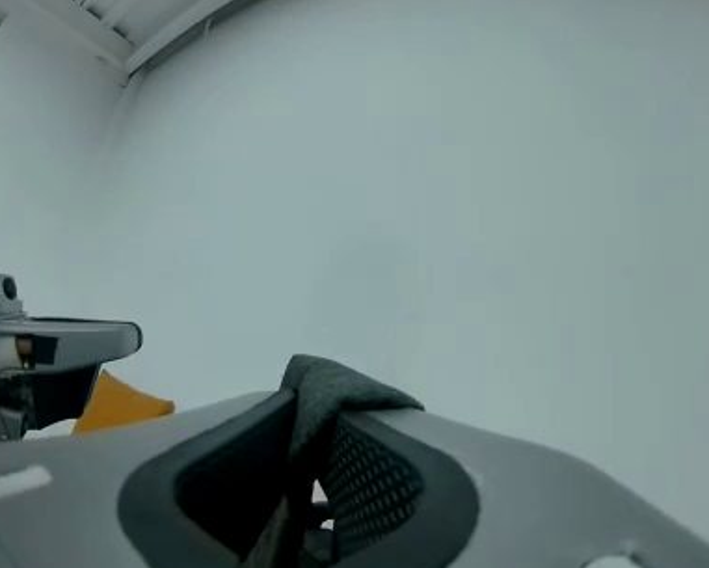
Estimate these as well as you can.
**Question:** For this image, is the camera closer to the surface at (155, 203) or not, when compared with the surface at (453, 302)?
[A] Yes
[B] No
**Answer:** B

**Question:** Need the closer of the surface at (101, 121) and the surface at (330, 315) to the camera.
[A] the surface at (330, 315)
[B] the surface at (101, 121)
**Answer:** A

**Question:** what depth is the surface at (86, 254) at
[A] 1.058 meters
[B] 2.064 meters
**Answer:** A

